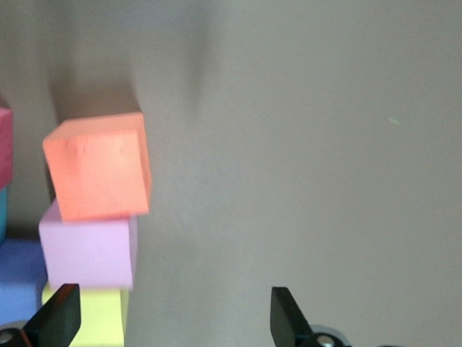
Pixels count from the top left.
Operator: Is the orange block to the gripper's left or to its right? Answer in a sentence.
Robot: It's left for the orange block.
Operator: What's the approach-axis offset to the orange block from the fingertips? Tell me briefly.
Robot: Still 49 mm.
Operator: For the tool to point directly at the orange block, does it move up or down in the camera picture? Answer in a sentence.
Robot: It's up.
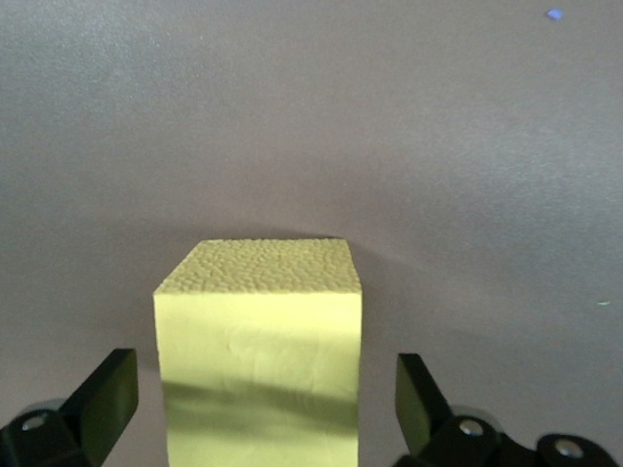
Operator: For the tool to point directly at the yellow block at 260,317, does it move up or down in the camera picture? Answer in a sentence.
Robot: It's up.
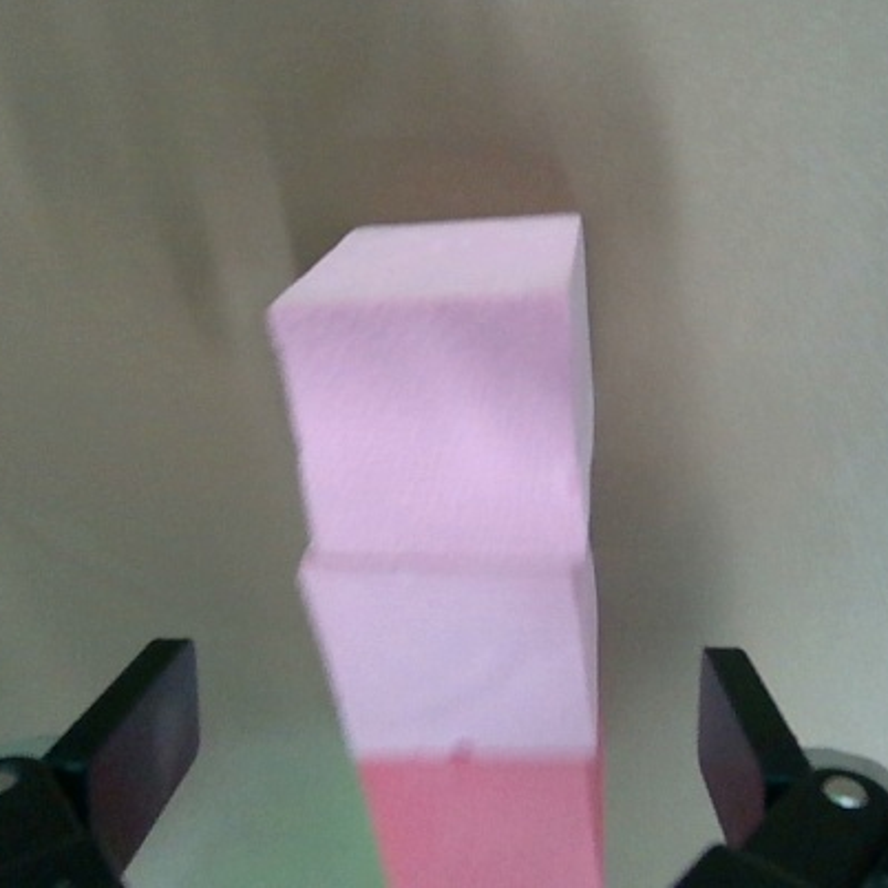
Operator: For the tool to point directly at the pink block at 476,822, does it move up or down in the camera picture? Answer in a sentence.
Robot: It's down.
